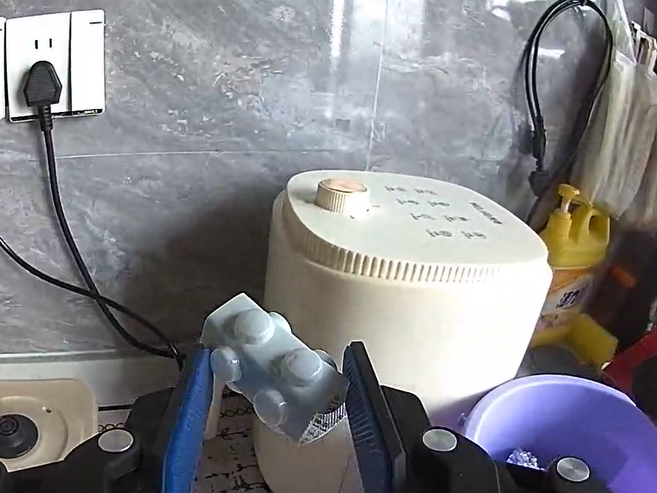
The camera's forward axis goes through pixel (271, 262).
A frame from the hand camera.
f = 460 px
Measured from the camera, what are the coordinates of the cream cooker along x right, y up, z forward? Please use cm. (7.7, -4.2, 25.0)
